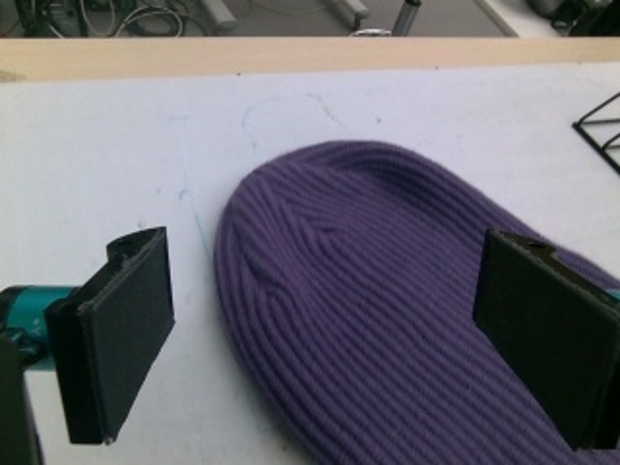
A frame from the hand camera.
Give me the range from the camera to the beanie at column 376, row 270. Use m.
0.233 metres
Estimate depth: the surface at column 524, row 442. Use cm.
19.9 centimetres
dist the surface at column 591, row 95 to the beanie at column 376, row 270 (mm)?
375 millimetres
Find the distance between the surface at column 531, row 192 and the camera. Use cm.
33.8 centimetres
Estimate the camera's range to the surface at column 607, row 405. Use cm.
6.9 centimetres
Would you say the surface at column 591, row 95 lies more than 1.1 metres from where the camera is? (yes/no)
no
